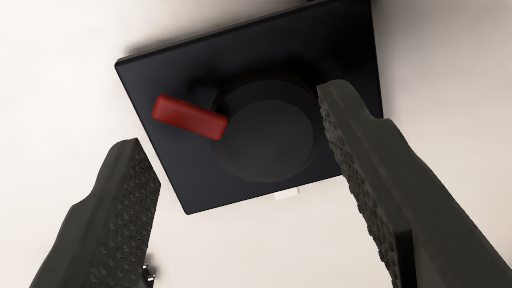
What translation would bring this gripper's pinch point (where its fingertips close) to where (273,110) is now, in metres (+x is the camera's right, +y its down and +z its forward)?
(0.014, -0.006, -0.002)

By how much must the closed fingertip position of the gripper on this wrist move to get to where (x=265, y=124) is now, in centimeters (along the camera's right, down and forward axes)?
(1.2, -0.1, 0.1)

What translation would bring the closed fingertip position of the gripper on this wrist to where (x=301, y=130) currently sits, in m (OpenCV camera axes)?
(0.025, 0.001, 0.003)

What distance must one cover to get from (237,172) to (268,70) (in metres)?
0.042

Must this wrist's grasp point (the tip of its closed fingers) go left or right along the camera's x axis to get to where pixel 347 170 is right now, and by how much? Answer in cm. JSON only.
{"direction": "right", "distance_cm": 3.3}

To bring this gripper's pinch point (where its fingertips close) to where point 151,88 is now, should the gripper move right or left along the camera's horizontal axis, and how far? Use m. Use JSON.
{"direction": "left", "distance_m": 0.033}

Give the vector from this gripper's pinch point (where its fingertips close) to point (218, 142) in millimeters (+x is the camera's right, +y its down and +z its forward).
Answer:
(-6, 5, 5)

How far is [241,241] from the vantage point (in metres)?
0.217

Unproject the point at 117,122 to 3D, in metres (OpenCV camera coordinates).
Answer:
(-0.062, -0.010, 0.175)

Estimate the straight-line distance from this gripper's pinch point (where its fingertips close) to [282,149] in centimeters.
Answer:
2.1

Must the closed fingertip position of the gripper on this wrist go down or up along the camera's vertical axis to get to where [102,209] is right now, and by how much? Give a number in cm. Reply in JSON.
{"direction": "down", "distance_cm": 2.3}

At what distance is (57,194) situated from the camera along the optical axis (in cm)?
19.3

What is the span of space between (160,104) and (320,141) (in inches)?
2.49

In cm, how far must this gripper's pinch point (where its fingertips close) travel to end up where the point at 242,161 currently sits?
1.6

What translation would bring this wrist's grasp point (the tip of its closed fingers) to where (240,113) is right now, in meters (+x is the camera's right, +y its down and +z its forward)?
(0.002, -0.005, -0.002)

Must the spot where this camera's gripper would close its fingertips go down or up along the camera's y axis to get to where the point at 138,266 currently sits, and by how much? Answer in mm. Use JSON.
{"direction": "down", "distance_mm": 40}

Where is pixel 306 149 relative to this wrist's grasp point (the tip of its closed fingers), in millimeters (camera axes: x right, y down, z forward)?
(28, 8, 8)

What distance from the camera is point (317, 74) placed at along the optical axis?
15.7 cm

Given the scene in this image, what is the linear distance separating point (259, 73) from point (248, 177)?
0.042 metres

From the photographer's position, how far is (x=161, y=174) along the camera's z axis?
0.626 feet
